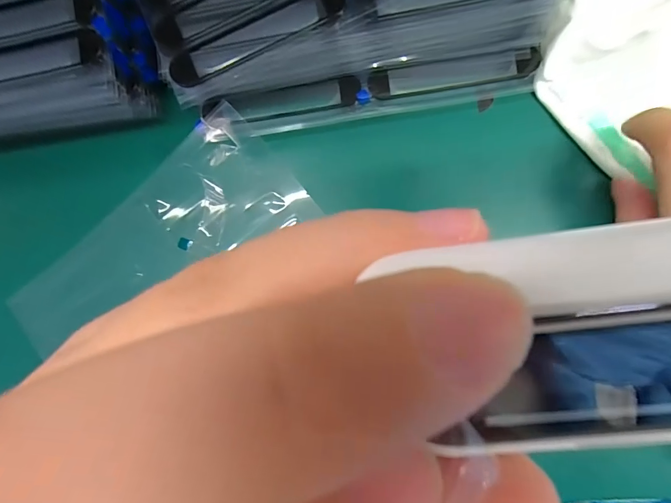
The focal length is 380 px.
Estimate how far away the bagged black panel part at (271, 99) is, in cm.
18.9
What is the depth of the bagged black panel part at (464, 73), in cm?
18.4
